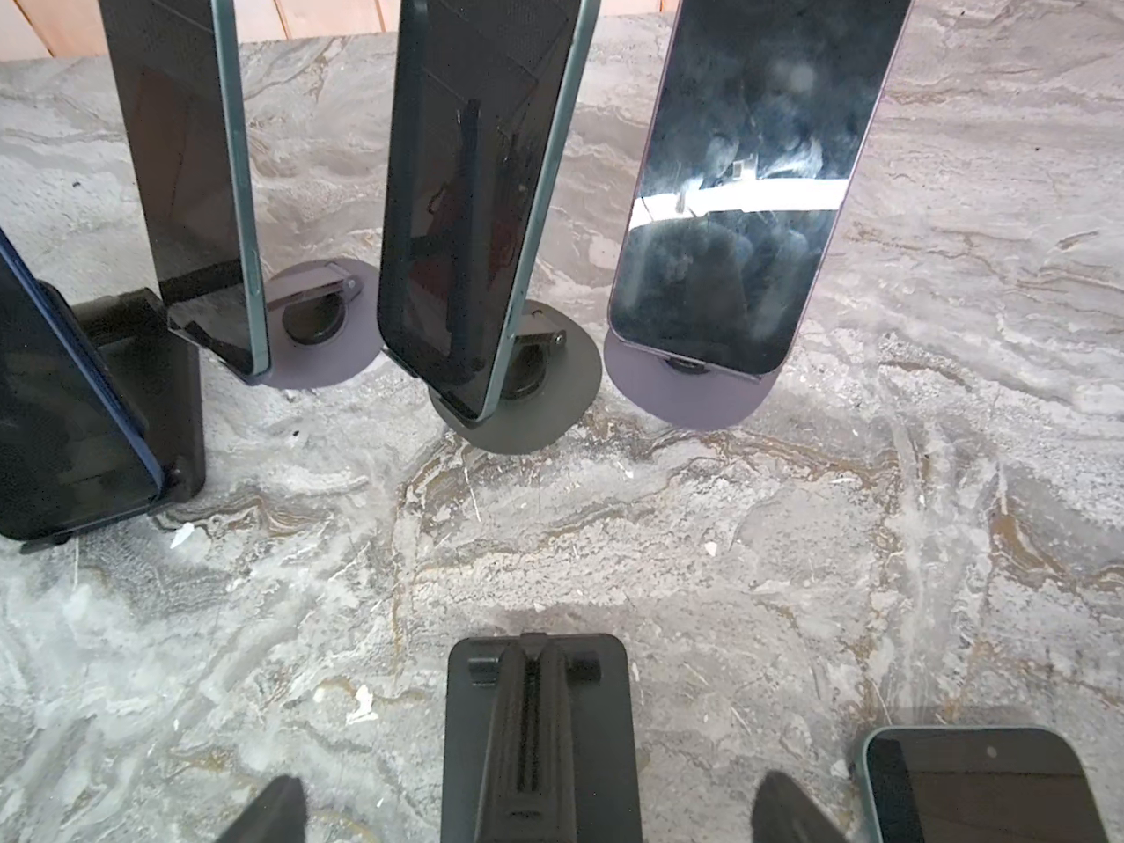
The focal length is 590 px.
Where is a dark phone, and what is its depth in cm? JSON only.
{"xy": [787, 31], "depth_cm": 19.2}
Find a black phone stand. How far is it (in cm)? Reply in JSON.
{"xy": [540, 830], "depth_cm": 14.7}
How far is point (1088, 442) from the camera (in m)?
0.256
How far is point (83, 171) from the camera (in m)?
0.400
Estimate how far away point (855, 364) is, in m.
0.283
